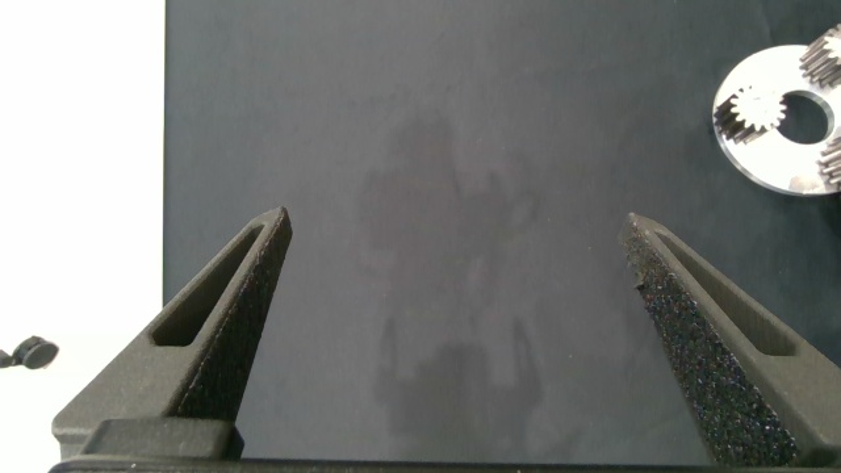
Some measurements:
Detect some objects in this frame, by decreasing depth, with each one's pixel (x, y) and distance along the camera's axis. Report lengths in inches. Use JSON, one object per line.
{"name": "black plastic knob", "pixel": [34, 352], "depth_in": 14.9}
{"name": "small metal gear", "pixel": [829, 163], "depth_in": 13.7}
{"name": "small metal gear", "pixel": [749, 113], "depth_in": 13.0}
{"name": "silver planetary gear carrier", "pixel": [748, 109], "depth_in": 13.0}

